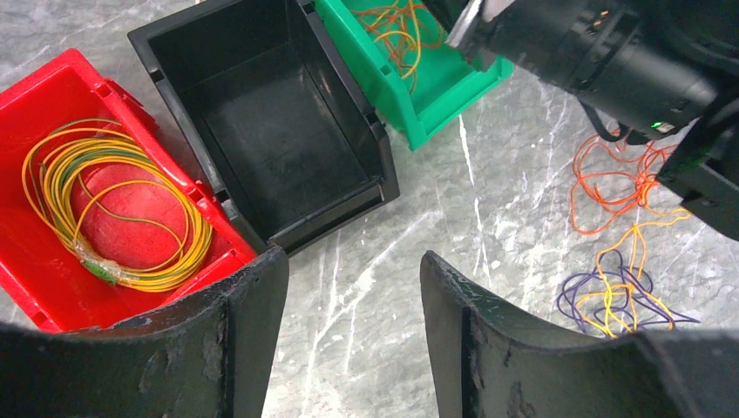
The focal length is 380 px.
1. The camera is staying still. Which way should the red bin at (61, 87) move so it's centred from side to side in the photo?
Right
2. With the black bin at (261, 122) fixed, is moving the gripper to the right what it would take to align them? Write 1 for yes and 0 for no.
0
